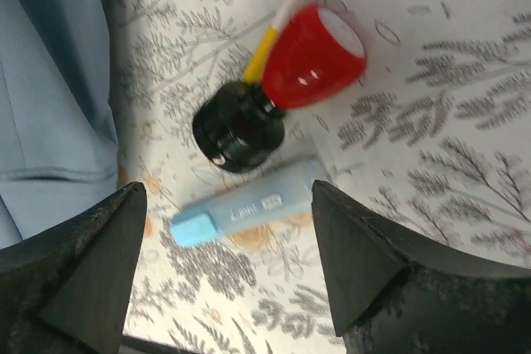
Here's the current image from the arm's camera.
pixel of the light-blue marker ... x=249, y=212
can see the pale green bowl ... Nope.
